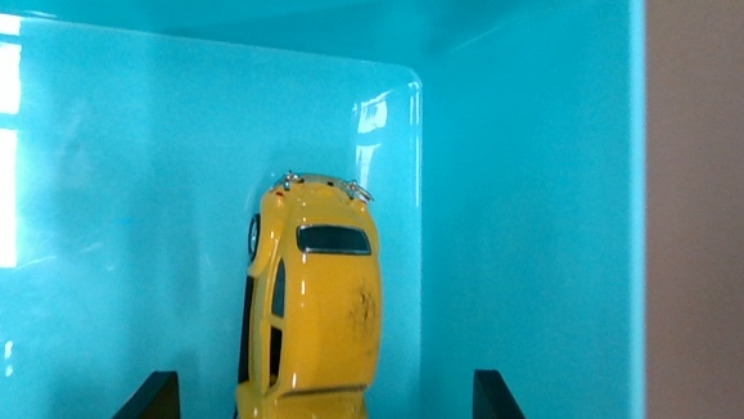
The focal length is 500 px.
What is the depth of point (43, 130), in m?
0.152
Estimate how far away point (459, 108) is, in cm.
18.3
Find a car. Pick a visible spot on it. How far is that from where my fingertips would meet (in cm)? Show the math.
Where the fingertips would meet: pixel (327, 380), depth ≈ 16.4 cm
Car: pixel (309, 321), depth ≈ 14.8 cm
Ahead = object depth − fingertip depth = 14.8 − 16.4 = -1.6 cm
Right of the fingertips ≈ -0.4 cm
Down from the fingertips ≈ -2.4 cm
Distance = √(ahead² + right² + down²) = √((-1.6)² + (-0.4)² + (-2.4)²) = 2.9 cm
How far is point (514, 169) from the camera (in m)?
0.161
